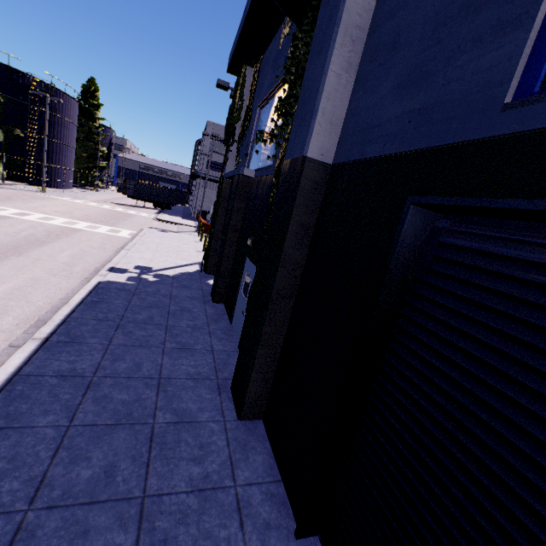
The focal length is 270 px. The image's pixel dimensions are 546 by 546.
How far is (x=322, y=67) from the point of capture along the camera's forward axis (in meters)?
4.06

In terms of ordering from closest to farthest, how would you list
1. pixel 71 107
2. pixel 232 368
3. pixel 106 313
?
pixel 232 368
pixel 106 313
pixel 71 107

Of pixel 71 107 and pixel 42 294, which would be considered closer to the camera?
pixel 42 294

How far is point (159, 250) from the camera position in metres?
17.1

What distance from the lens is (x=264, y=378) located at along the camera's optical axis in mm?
5191

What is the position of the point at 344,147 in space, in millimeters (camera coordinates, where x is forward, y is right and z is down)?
(4113, 1073, -1896)

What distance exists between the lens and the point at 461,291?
239 centimetres

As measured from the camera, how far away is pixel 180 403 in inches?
211

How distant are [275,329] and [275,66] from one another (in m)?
8.73

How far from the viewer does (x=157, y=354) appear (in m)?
6.70

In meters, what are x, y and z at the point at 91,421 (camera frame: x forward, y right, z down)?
(4.53, -3.01, 2.45)

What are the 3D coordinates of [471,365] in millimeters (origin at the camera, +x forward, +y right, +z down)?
(2225, 1616, 754)

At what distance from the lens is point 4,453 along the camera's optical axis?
374cm

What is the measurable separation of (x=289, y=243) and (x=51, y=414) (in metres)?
4.81

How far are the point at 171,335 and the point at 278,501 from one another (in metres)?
4.98

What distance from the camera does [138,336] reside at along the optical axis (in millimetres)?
7262

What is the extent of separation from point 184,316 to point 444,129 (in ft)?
27.7

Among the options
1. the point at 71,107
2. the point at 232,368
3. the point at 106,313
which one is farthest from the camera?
the point at 71,107

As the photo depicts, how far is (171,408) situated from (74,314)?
178 inches

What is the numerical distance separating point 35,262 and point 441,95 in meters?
14.2

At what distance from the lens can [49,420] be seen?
14.3ft

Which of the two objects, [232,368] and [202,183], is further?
[202,183]

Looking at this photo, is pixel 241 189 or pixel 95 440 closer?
pixel 95 440
